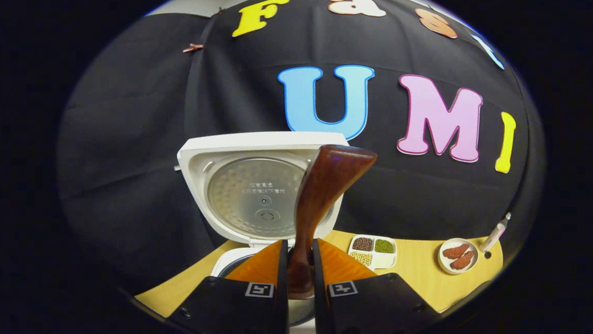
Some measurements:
Of the point at [325, 114] and the point at [355, 175], which is a longer way from the camera? Answer: Of the point at [325, 114] and the point at [355, 175], the one sitting further away is the point at [325, 114].
From where this photo was taken, how far away is the point at [274, 275]? Answer: The point at [274, 275] has a depth from the camera of 7.9 cm.
Checking: how far is the point at [325, 190] from my camera right now? Answer: The distance between the lens and the point at [325, 190] is 9.5 cm.
How far into the scene is the point at [325, 221], counting from the camera? Answer: The camera sees the point at [325, 221] at a depth of 26.2 cm.
Determine the distance from the point at [365, 116] to the point at [325, 114]. Answer: Taking depth into account, the point at [365, 116] and the point at [325, 114] are 13.8 cm apart.
For this image, determine the depth of the point at [365, 116]. Answer: From the lens, the point at [365, 116] is about 49.0 cm away.
Can you tell how far the point at [279, 107] is from the camera? Answer: The point at [279, 107] lies at roughly 55.7 cm from the camera.
dist the point at [355, 175] to the point at [325, 221]? Answer: The real-world distance between the point at [355, 175] and the point at [325, 221] is approximately 20.0 cm.
